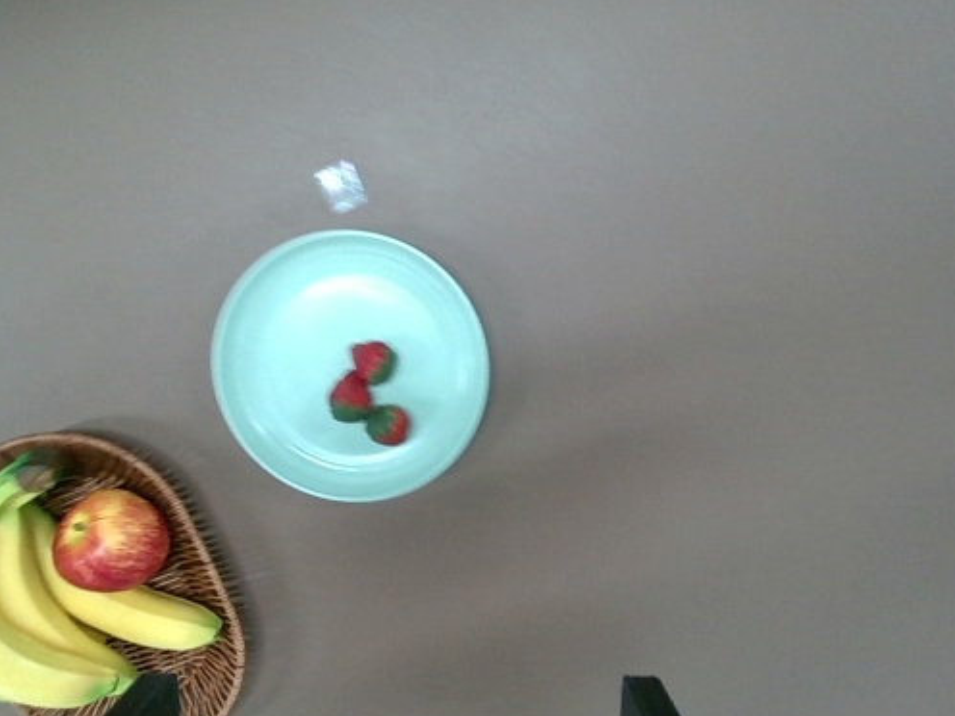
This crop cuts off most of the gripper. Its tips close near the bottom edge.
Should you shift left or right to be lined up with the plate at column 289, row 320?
left
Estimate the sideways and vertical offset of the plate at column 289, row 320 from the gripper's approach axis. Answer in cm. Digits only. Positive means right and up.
-10.9, 9.3
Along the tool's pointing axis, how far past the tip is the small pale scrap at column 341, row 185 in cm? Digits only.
38.9
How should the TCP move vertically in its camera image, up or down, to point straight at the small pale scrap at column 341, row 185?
up
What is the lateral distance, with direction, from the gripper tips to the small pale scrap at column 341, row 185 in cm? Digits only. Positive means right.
-6.9
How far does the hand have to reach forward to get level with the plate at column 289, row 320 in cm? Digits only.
39.6
